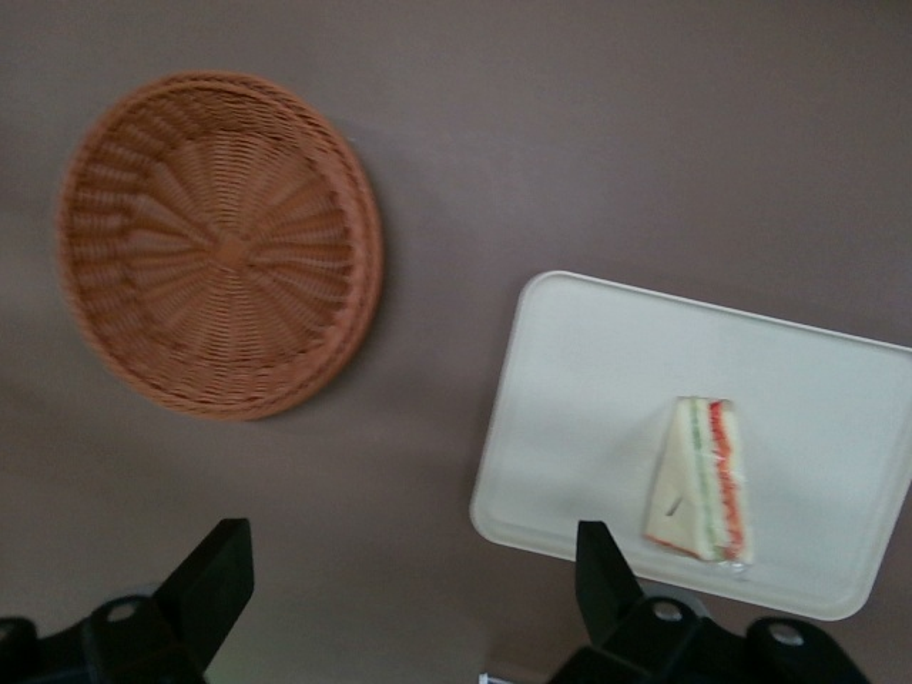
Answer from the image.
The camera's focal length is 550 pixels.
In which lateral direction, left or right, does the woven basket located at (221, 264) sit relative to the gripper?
Left, I think.
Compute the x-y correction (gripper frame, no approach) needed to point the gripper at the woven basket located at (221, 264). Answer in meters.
Move the gripper 0.21 meters to the left and 0.07 meters up.
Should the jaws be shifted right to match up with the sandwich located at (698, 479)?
Yes.
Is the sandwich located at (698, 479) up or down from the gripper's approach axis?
For pointing at the sandwich located at (698, 479), the required vertical shift in gripper coordinates is down.
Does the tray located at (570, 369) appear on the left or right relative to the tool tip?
Should be right.
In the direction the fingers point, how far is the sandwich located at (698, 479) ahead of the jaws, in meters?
0.27 meters from the fingertips.
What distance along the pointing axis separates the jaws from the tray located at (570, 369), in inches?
14 inches from the fingertips.
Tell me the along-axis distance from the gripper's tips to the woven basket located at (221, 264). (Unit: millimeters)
Still 366 millimeters.
